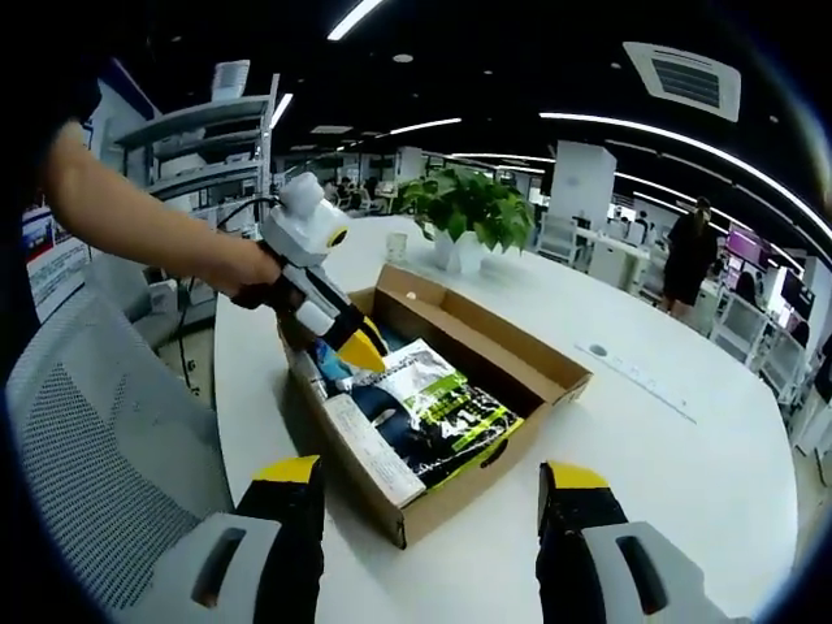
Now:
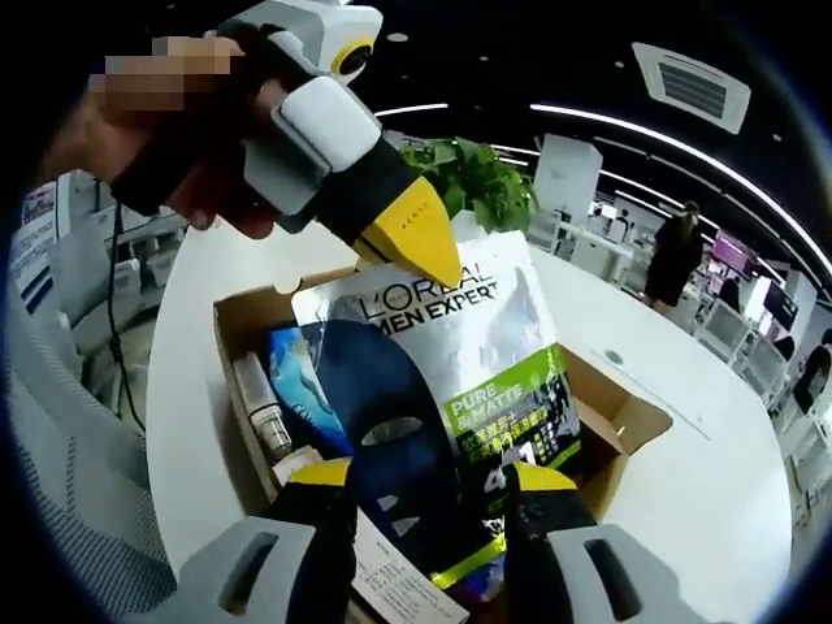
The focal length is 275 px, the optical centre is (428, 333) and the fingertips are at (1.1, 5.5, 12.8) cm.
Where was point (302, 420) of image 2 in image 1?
[336, 388]
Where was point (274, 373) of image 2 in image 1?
[320, 361]
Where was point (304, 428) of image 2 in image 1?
[338, 391]
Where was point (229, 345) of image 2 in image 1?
[287, 344]
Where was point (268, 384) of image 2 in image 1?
[316, 368]
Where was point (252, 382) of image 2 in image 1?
[307, 366]
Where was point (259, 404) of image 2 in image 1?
[312, 378]
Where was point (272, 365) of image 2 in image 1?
[318, 356]
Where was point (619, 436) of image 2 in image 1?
[557, 392]
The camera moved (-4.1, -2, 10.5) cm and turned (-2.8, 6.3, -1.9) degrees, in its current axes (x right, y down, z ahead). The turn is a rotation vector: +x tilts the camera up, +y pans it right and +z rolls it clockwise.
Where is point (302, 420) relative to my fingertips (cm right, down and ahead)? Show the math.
In image 1: (336, 388)
Lens distortion: too large to triangulate
Depth ≈ 17.6 cm
Right of the camera ≈ -9.0 cm
Down from the camera ≈ 6.3 cm
Offset = (right, down, depth) − fingertips = (-9.0, 6.3, 17.6) − (1.1, 5.5, 12.8) = (-10.1, 0.8, 4.8) cm
Would closing now pinch that exact spot? no
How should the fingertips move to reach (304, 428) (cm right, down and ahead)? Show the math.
In image 1: (338, 391)
Lens distortion: too large to triangulate
Depth ≈ 17.4 cm
Right of the camera ≈ -8.8 cm
Down from the camera ≈ 6.8 cm
Offset = (right, down, depth) − fingertips = (-8.8, 6.8, 17.4) − (1.1, 5.5, 12.8) = (-9.9, 1.3, 4.6) cm
Would closing now pinch that exact spot? no
